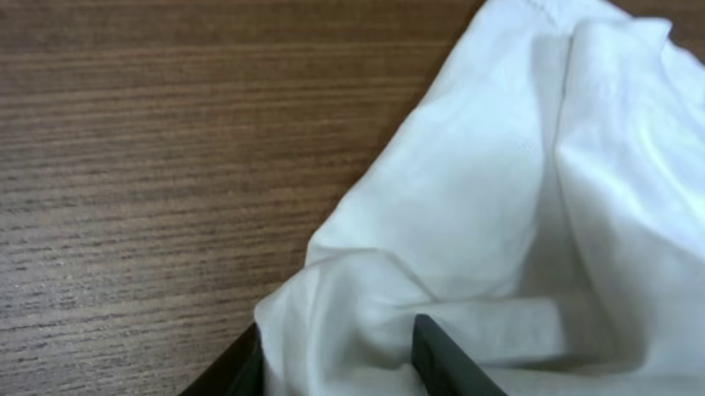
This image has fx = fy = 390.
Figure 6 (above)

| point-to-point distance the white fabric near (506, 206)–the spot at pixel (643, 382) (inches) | 2.2 |
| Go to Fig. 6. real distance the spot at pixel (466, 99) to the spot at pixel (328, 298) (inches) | 2.9 |
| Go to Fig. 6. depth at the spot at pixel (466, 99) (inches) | 4.7 |
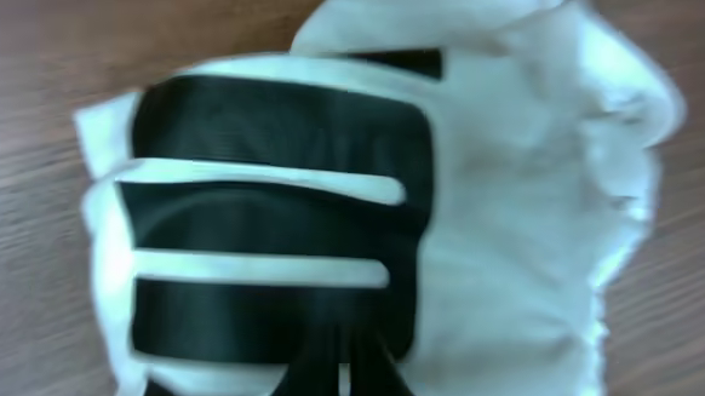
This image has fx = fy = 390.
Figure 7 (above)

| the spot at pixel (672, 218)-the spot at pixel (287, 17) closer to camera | spot at pixel (287, 17) |
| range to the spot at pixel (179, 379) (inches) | 4.1 |
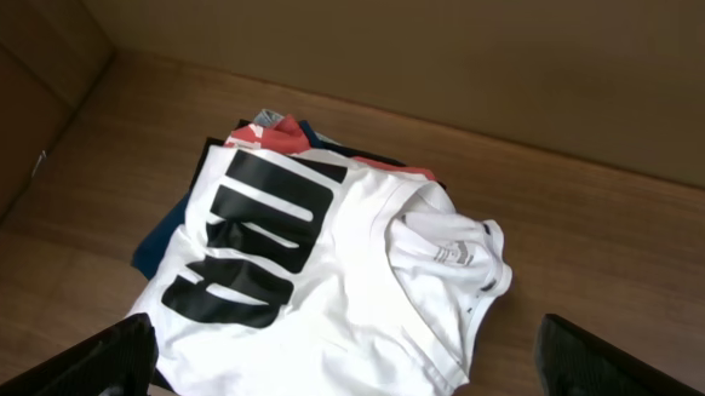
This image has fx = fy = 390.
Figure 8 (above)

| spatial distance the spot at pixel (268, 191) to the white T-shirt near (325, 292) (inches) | 3.3 |
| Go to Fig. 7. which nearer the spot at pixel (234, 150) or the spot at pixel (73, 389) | spot at pixel (234, 150) |
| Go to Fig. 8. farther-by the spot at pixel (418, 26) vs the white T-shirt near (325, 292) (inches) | 3.9 |
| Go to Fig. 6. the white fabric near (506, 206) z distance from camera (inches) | 4.5 |
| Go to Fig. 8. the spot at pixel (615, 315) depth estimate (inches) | 16.2 |
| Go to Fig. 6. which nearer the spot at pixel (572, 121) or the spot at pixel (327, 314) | spot at pixel (327, 314) |
